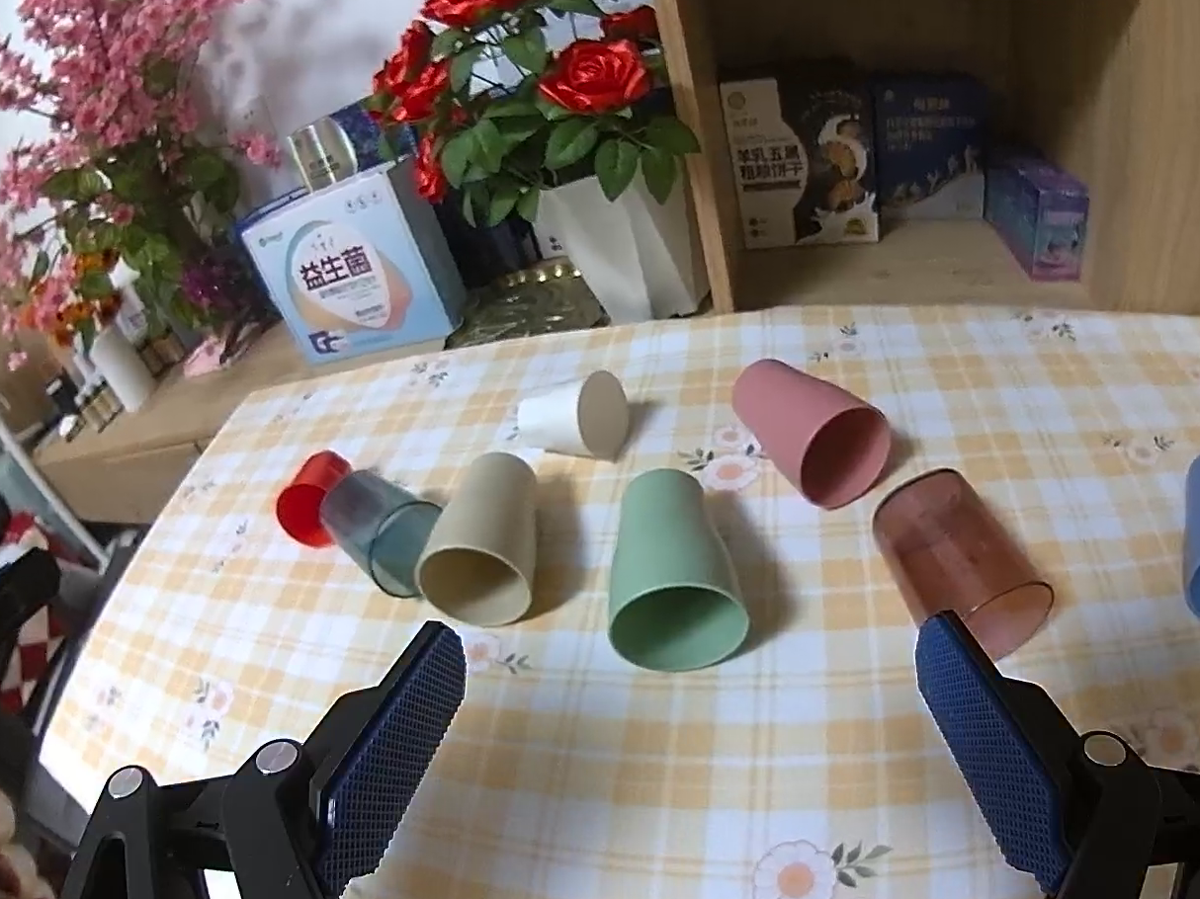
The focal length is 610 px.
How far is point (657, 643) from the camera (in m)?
0.328
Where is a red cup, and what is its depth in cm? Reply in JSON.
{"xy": [324, 468], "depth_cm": 45.3}
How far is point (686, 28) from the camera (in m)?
0.402
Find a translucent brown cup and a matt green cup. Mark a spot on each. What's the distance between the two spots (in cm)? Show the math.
Translucent brown cup: pixel (950, 553), depth ~ 27.2 cm
Matt green cup: pixel (675, 607), depth ~ 34.8 cm
Difference across the image ~ 13.8 cm
Depth difference = 34.8 - 27.2 = 7.6 cm
Straight-line distance = sqrt(difference across the image**2 + depth difference**2) = sqrt(13.8**2 + 7.6**2) = 15.8 cm
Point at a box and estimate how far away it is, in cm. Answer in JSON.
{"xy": [802, 152], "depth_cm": 63.6}
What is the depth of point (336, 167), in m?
0.673
